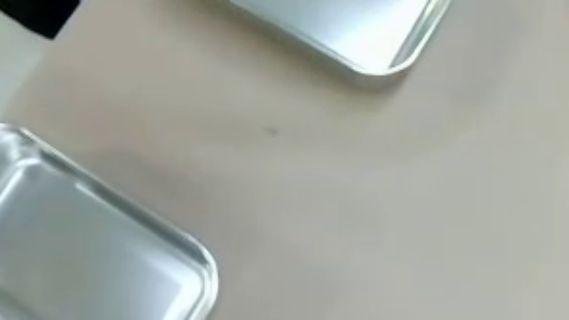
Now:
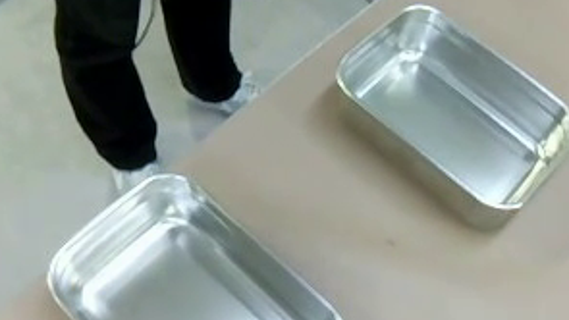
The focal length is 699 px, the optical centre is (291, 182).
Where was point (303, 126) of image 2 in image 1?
[150, 11]
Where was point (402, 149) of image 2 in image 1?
[257, 20]
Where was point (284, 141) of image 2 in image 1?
[131, 35]
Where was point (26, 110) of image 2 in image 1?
out of view
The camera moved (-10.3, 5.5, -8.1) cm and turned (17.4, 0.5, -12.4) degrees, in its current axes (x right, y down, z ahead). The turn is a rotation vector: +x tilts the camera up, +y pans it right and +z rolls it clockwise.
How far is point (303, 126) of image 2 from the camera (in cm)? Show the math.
Match in image 1: (150, 11)
Lens distortion: too large to triangulate
Depth: about 58.1 cm
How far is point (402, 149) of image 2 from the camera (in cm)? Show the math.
Match in image 1: (257, 20)
Lens distortion: small
Without the rotation = (257, 20) rotated by (-17.4, -0.5, 12.4) degrees = (264, 229)
Shift in x = 264 - 402 = -138 px
Pixels from centre = 264 - 291 = -27 px
Depth = (focal length * move right - pixels from centre * move ahead) / shift = (699 * (-10.3) - (-27) * (-8.1)) / (-138) = (-7199.7 - 218.7) / (-138) = -7418.4 / (-138) = 53.8 cm
